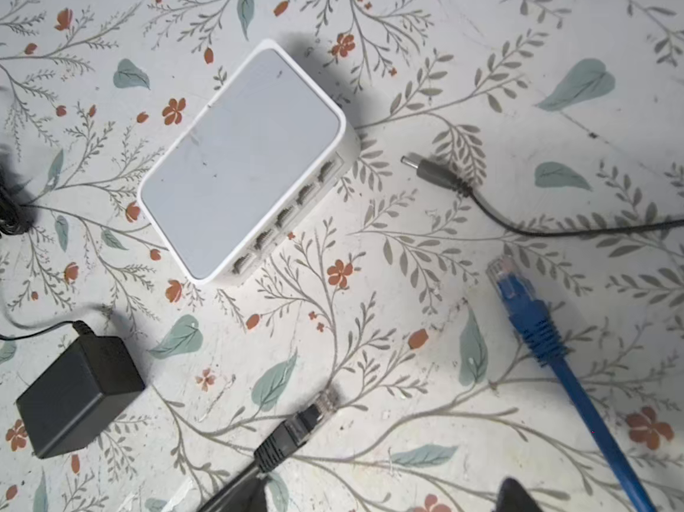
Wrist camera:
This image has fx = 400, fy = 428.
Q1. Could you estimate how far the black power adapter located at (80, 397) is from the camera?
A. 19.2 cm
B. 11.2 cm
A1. A

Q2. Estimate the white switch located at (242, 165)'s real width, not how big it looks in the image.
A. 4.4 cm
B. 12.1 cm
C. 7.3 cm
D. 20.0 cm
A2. C

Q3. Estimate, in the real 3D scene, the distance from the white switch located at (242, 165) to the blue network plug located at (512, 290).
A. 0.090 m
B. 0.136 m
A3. B

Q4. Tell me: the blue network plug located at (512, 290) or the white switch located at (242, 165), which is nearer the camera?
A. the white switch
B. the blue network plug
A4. B

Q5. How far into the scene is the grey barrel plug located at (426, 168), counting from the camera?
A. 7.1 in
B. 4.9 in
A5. A

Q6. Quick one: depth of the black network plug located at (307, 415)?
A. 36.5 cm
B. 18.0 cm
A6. B

